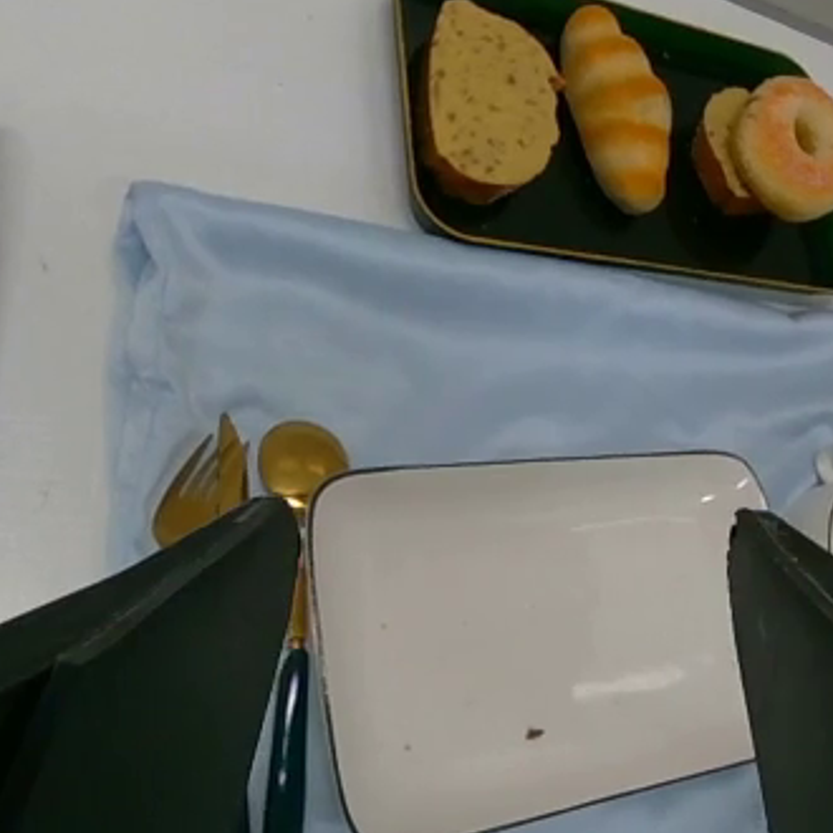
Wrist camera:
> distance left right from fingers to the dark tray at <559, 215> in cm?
Right 1.1 cm.
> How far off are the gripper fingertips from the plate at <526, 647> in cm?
31.2 cm.
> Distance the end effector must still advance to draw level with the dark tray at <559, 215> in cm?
35.4 cm.
